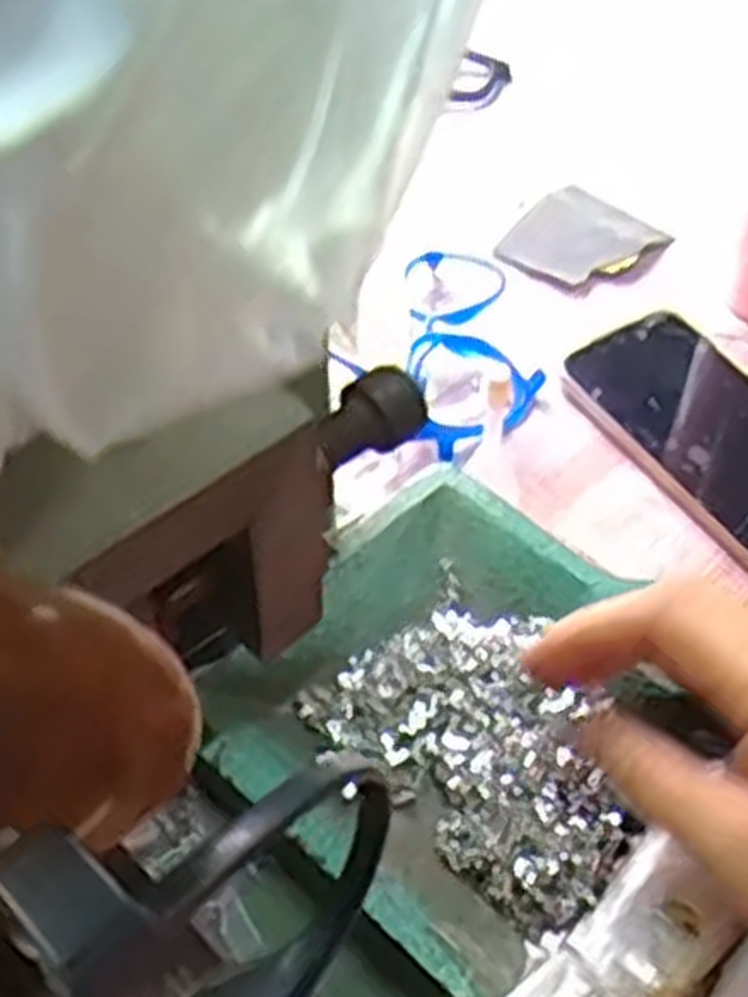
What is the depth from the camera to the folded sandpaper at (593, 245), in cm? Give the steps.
Edges: (494, 254), (671, 236)
Actual size across the view ≈ 9.6 cm
Size in the image = √((671 - 494)² + (254 - 236)²) = 178 px
Focal length ≈ 1210 px
Distance = focal length × actual size / size in the image = 1210 × 9.6 / 178 = 65.3 cm
